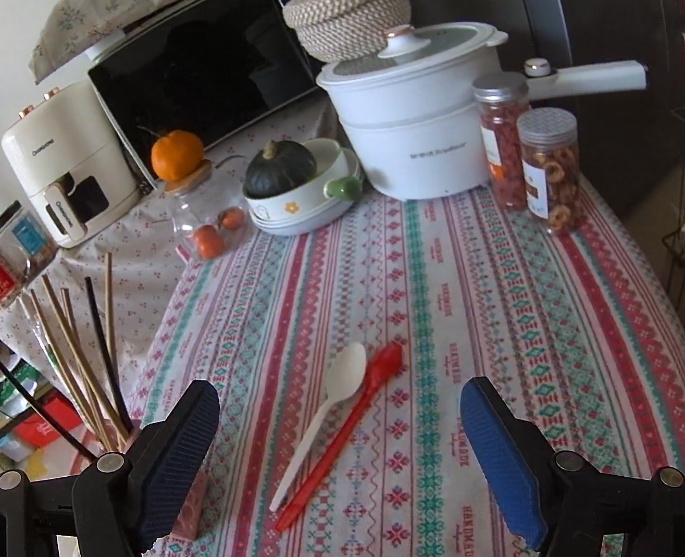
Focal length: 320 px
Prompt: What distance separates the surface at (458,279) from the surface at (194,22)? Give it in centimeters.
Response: My estimate is 57.4 cm.

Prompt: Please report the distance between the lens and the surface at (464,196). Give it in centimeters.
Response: 46.0 cm or so.

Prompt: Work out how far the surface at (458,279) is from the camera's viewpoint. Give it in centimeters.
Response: It's about 37.3 cm away.

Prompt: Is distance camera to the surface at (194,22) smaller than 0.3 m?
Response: no

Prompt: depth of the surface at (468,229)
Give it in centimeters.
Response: Close to 41.9 cm.

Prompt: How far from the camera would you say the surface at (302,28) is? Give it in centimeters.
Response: Maybe 43.4 cm.

